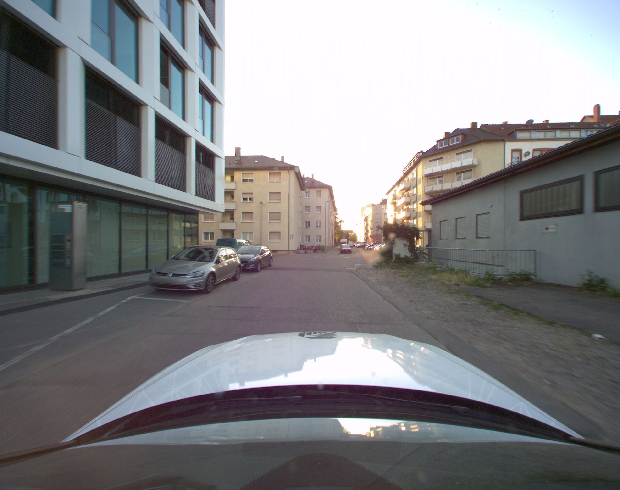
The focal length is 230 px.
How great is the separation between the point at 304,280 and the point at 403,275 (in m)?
4.44

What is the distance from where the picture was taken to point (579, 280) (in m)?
6.22

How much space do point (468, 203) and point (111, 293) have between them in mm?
14166

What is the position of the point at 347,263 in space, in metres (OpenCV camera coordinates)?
(2.70, 1.57, 19.04)

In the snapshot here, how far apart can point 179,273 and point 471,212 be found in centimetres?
1201

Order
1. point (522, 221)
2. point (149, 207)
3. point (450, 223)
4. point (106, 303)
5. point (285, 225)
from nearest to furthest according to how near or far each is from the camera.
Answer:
point (106, 303) < point (522, 221) < point (149, 207) < point (450, 223) < point (285, 225)

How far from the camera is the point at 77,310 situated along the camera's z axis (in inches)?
206

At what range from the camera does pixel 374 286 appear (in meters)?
8.85

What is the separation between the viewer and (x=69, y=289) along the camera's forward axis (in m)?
6.71

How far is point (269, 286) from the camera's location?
8.57 metres

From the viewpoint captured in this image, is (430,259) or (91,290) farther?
(430,259)

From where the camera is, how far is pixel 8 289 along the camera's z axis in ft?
23.5

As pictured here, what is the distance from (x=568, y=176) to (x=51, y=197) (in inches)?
2555

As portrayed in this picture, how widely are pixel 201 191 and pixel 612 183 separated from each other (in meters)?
15.4

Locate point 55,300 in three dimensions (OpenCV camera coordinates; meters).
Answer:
(-6.50, 1.42, 5.82)

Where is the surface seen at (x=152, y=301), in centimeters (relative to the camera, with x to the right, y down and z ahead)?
(-442, 155, 635)

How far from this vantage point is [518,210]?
813 centimetres

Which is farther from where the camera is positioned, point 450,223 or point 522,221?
point 450,223

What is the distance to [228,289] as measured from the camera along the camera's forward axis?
805 cm

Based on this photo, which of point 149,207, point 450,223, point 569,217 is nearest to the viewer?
point 569,217

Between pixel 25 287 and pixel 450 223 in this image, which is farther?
pixel 450 223

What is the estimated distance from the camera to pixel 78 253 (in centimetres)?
676

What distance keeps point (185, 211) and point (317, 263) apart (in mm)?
9846
